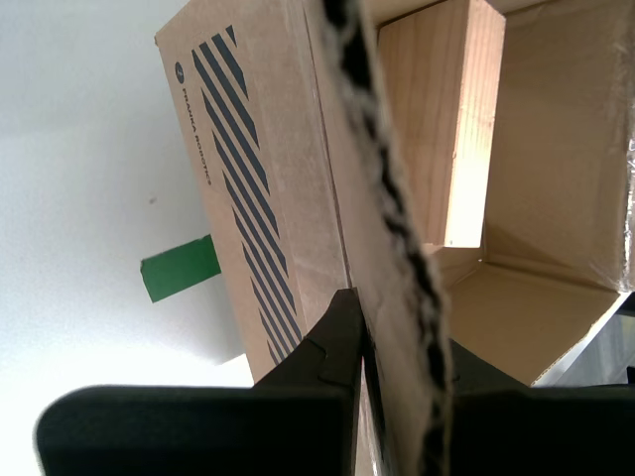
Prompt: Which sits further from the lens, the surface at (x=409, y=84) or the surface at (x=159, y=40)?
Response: The surface at (x=409, y=84) is further away.

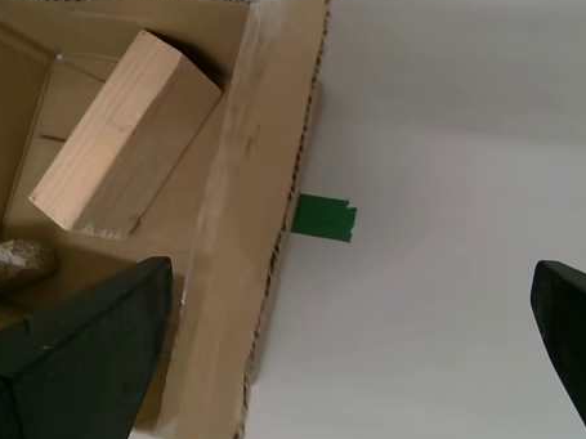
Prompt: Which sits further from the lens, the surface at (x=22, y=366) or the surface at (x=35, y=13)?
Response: The surface at (x=35, y=13) is further away.

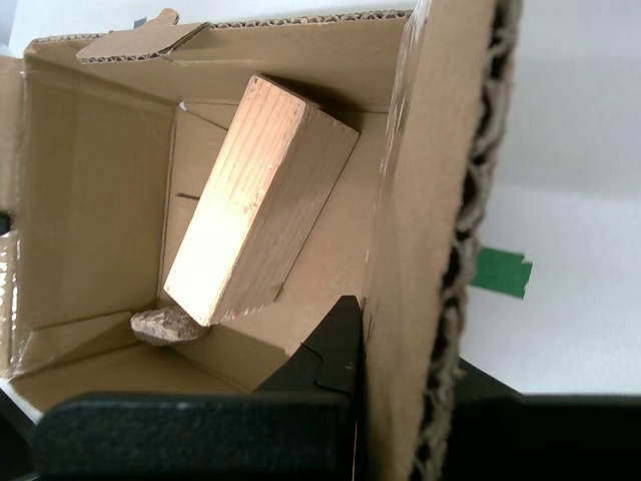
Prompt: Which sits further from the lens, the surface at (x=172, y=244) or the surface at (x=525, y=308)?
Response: The surface at (x=172, y=244) is further away.

